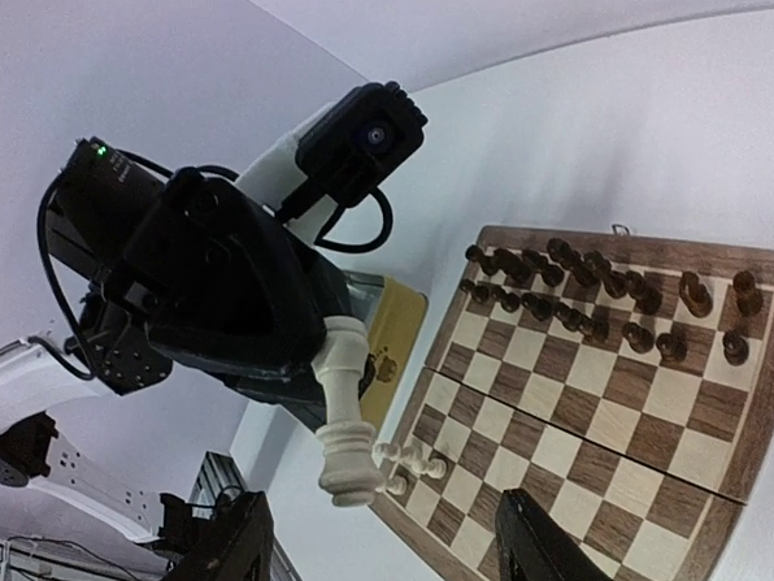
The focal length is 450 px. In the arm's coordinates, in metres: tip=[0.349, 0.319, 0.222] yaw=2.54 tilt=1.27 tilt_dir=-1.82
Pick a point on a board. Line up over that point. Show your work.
Board: pixel (611, 415)
Going straight down, the gripper lands at: (650, 516)
Error right in the image ≈ -0.011 m
Error up in the image ≈ 0.069 m
Image right, in the arm's axes = (cos(yaw), sin(yaw)) = (cos(2.54), sin(2.54)) = (-0.824, 0.566)
Image up, in the arm's axes = (-sin(yaw), cos(yaw)) = (-0.566, -0.824)
Move = error right × image right + error up × image up = -0.011 × (-0.824, 0.566) + 0.069 × (-0.566, -0.824) = (-0.030, -0.063) m
New position = tip + move = (0.349, 0.319) + (-0.030, -0.063) = (0.319, 0.256) m
Distance to move = √((-0.030)² + (-0.063)²) = 0.070 m
Lined up before moving (within 0.02 m)? 0.070 ≥ 0.02, so no
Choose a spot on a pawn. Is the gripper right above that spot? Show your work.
Pawn: pixel (735, 345)
Going straight down, the gripper lands at: (650, 516)
Error right in the image ≈ 0.078 m
Error up in the image ≈ 0.072 m
Image right, in the arm's axes = (cos(yaw), sin(yaw)) = (cos(2.54), sin(2.54)) = (-0.824, 0.566)
Image up, in the arm's axes = (-sin(yaw), cos(yaw)) = (-0.566, -0.824)
Move = error right × image right + error up × image up = 0.078 × (-0.824, 0.566) + 0.072 × (-0.566, -0.824) = (-0.105, -0.015) m
New position = tip + move = (0.349, 0.319) + (-0.105, -0.015) = (0.244, 0.304) m
Distance to move = √((-0.105)² + (-0.015)²) = 0.106 m
Lined up (within 0.02 m)? 0.106 ≥ 0.02, so no
